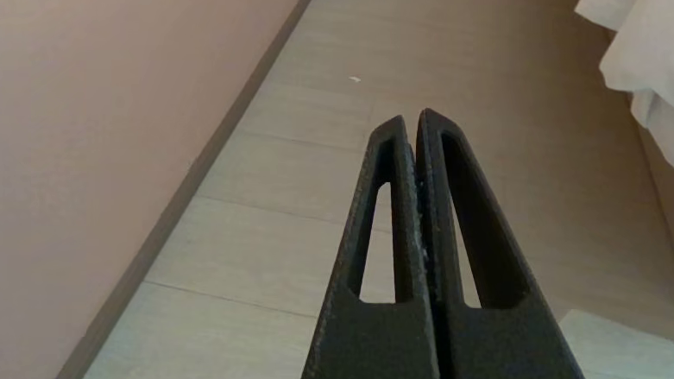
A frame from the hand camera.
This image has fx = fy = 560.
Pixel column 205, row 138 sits 109.9 centimeters from the camera.
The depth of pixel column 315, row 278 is 94.1 centimeters.
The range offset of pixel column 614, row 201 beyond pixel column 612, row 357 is 23.6 centimeters.
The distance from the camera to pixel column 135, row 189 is 87.1 centimeters.
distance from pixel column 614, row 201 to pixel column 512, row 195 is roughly 20.6 centimeters
